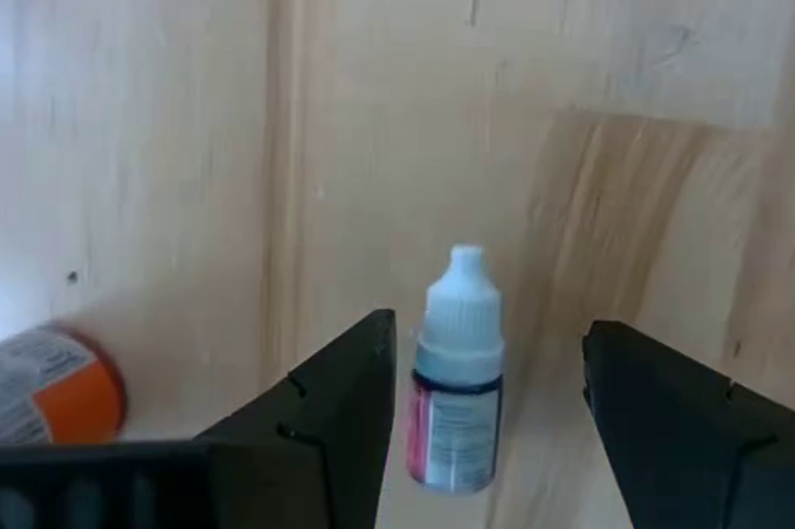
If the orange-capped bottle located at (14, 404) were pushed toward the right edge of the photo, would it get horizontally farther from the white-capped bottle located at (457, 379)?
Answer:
no
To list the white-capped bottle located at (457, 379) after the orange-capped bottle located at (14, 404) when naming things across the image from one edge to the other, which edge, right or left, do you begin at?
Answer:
left
